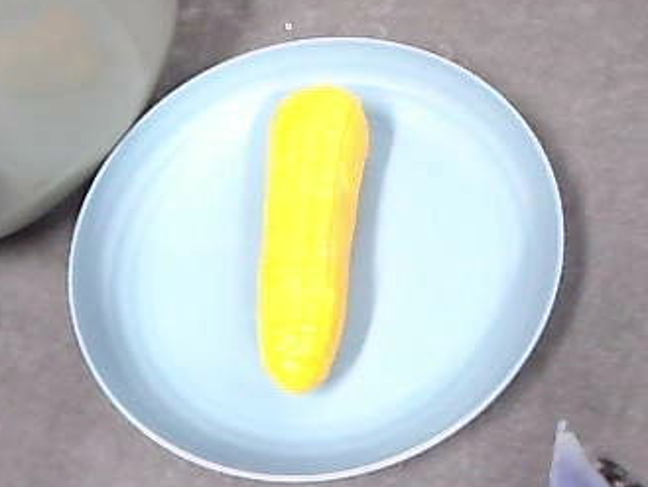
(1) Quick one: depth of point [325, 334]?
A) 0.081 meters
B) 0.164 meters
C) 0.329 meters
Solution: C
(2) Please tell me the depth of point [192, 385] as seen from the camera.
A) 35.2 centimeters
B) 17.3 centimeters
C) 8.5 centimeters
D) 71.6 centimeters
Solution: A
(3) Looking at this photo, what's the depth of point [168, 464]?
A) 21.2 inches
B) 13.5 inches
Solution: B
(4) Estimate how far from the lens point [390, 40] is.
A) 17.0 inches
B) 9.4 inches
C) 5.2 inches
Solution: A
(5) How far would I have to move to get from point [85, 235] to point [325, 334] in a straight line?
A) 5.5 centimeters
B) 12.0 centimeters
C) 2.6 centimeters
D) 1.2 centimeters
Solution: B
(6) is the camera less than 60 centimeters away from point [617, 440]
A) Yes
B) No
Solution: A
